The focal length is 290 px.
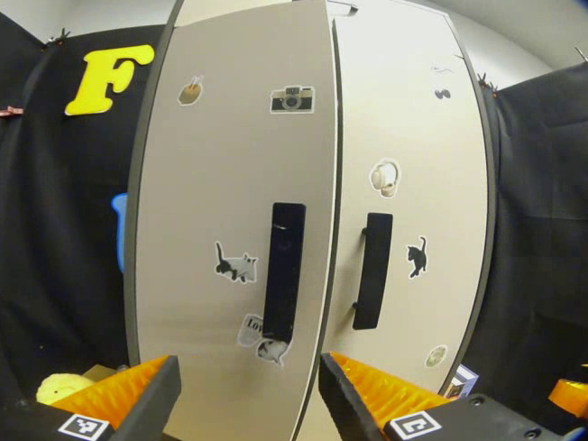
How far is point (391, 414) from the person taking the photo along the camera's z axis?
8.2 centimetres

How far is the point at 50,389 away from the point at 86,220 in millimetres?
548

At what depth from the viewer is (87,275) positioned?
0.664 meters

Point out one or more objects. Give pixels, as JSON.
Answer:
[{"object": "pale shoe cabinet", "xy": [258, 0]}, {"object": "black handle", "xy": [284, 271]}]

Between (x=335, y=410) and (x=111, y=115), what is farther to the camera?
(x=111, y=115)

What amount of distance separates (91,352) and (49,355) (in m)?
0.205

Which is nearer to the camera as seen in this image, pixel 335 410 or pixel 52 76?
pixel 335 410

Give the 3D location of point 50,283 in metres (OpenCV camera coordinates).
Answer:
(-0.745, 0.230, 0.640)

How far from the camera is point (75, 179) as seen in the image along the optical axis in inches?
26.52

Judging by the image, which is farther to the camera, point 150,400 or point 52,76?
point 52,76

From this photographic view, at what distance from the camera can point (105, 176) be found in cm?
69.0

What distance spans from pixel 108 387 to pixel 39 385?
111.9cm

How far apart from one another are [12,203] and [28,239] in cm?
15.9

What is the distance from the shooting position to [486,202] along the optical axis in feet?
1.026

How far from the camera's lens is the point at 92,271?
669mm

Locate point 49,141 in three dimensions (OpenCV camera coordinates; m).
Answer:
(-0.783, -0.305, 0.653)

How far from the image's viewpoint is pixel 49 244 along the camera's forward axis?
25.29 inches

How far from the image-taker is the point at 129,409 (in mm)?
75
